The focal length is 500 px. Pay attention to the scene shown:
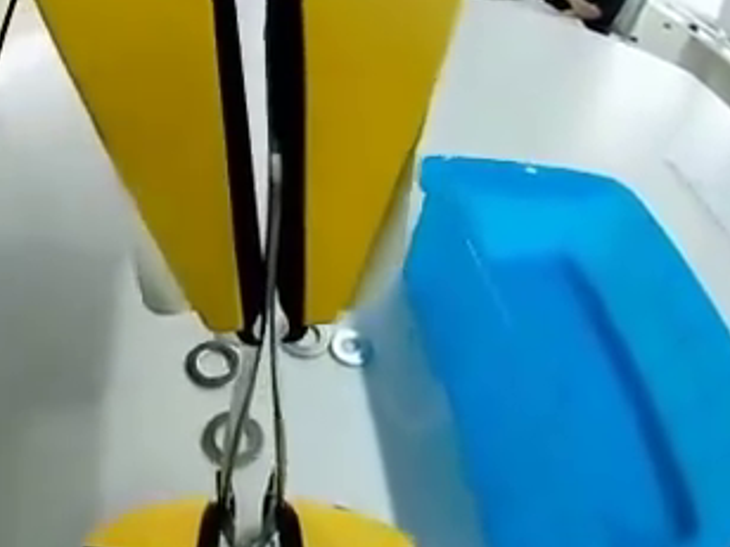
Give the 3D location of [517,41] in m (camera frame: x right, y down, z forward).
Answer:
(0.201, -0.281, 0.557)

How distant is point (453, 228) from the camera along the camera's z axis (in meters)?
0.168

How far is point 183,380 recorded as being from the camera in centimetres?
15.7

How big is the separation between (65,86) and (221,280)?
31.2cm

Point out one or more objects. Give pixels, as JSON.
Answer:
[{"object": "tweezers", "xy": [250, 387]}]

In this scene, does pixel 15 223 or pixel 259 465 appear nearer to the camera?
pixel 259 465

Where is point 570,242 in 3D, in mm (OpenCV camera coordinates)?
(106, -15, 242)

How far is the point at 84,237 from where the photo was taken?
0.187 m

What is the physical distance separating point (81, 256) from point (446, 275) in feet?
0.471

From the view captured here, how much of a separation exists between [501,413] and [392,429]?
4.0 cm

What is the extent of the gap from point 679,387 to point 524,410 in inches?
4.38

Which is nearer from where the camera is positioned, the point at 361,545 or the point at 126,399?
the point at 361,545

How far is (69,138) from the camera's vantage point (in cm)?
23.3

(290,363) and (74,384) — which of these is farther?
(290,363)

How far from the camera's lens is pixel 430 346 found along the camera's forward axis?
0.192 m

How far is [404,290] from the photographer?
21.2cm

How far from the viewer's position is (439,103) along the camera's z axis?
355 millimetres

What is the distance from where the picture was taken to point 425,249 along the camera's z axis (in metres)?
0.193
